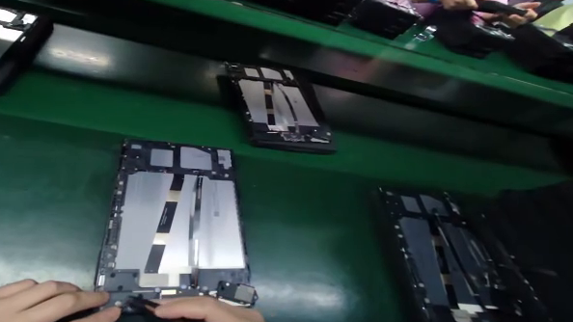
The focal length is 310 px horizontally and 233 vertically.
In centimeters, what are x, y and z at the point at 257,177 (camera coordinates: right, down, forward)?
(-4.3, 3.0, 45.3)

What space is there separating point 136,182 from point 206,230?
108 mm

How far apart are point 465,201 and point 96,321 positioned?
1.934 feet

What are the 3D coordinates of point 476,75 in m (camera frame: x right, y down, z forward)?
(0.638, -0.403, 1.267)

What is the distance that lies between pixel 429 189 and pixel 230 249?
1.290 feet

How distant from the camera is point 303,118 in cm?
56.1

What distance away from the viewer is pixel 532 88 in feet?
4.541

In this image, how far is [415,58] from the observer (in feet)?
3.810

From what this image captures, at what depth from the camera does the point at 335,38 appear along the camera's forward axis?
966mm

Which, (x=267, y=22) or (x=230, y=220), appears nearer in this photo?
(x=230, y=220)

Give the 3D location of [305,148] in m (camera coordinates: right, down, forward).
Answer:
(0.026, -0.028, 0.524)

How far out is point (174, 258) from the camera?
306mm

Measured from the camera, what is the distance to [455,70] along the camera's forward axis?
1229 mm

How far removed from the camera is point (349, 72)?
3.689 feet

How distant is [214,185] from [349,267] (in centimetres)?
21.3

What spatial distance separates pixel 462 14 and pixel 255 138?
1204mm

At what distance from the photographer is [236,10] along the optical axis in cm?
78.4

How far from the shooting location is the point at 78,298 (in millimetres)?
217

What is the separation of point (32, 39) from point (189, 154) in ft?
1.216

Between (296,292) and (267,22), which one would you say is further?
(267,22)
